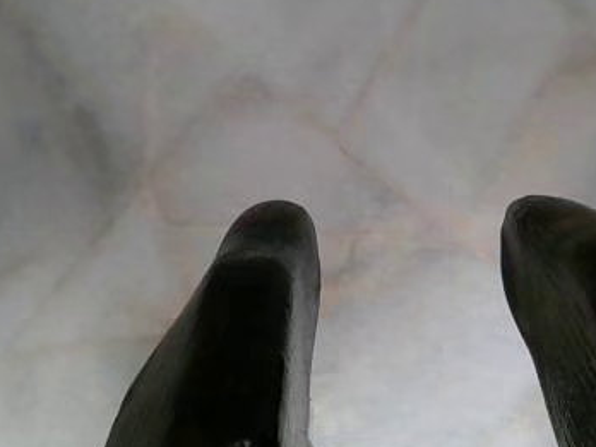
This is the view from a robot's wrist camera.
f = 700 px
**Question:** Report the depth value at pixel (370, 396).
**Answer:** 65.1 cm

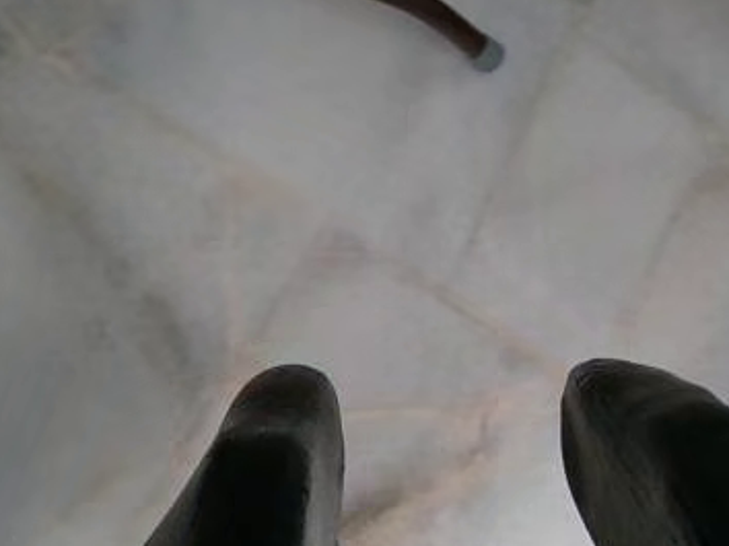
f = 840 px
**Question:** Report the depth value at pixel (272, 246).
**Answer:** 67.0 cm

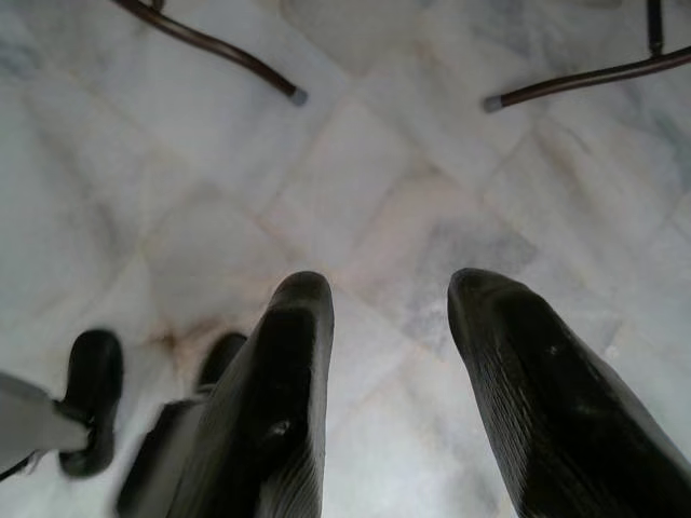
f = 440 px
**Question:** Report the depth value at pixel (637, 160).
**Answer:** 81.2 cm

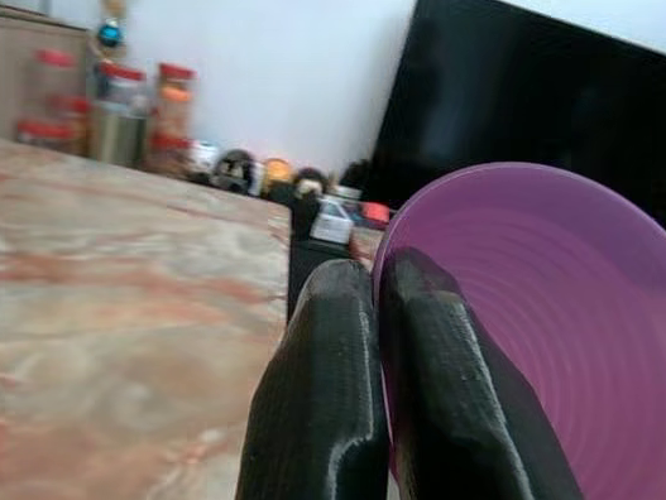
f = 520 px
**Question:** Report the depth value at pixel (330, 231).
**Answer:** 118.9 cm

